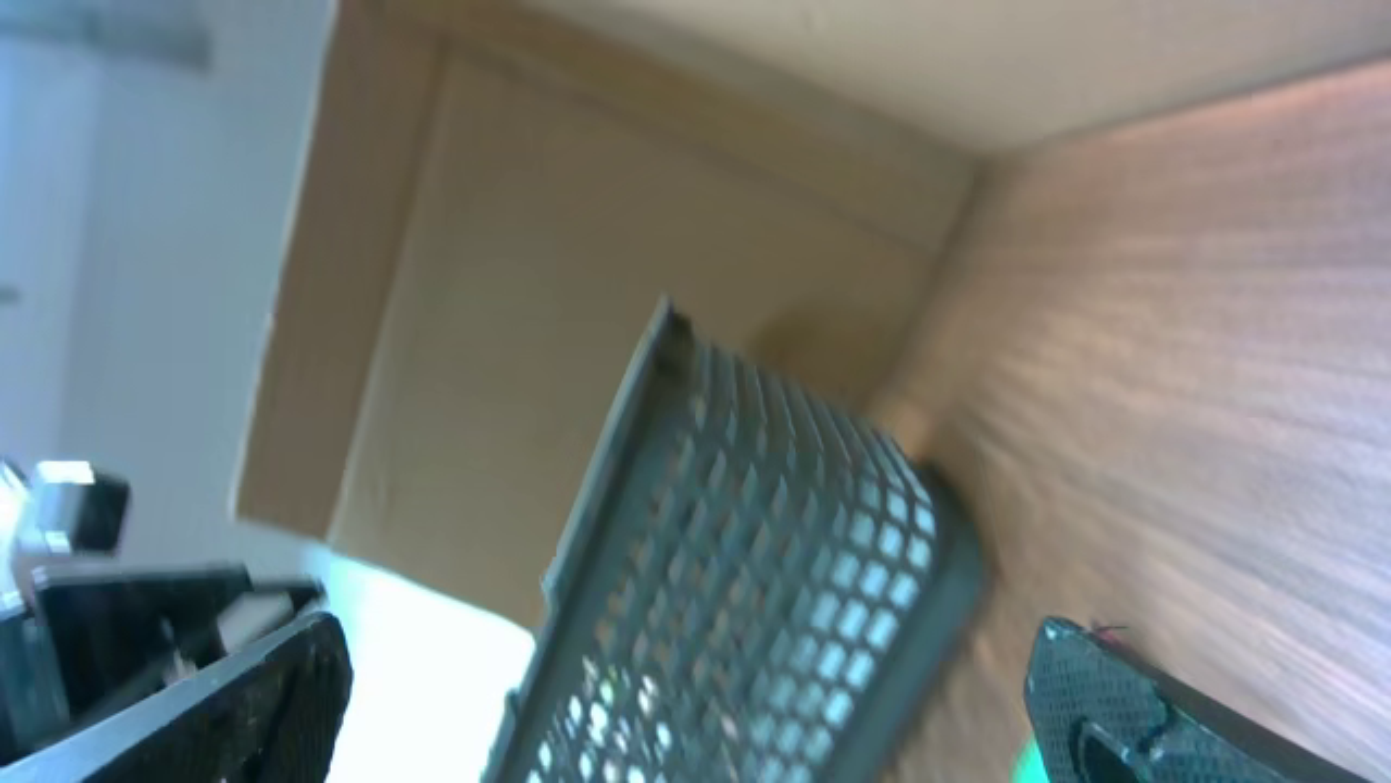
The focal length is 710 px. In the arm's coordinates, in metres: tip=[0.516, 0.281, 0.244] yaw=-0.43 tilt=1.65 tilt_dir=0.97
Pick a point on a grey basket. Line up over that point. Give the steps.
Grey basket: pixel (766, 579)
Where the gripper would land: below the image
Error right in the image: about -0.144 m
Error up in the image: about 0.349 m
Image right, in the arm's axes = (cos(yaw), sin(yaw)) = (cos(-0.43), sin(-0.43)) = (0.909, -0.417)
Image up, in the arm's axes = (-sin(yaw), cos(yaw)) = (0.417, 0.909)
Move = error right * image right + error up * image up = -0.144 * (0.909, -0.417) + 0.349 * (0.417, 0.909) = (0.015, 0.377) m
Goal = tip + move = (0.516, 0.281) + (0.015, 0.377) = (0.531, 0.658) m
Length of the move = sqrt(0.015^2 + 0.377^2) = 0.377 m
Lined up already (within 0.02 m)? 0.377 >= 0.02, so no
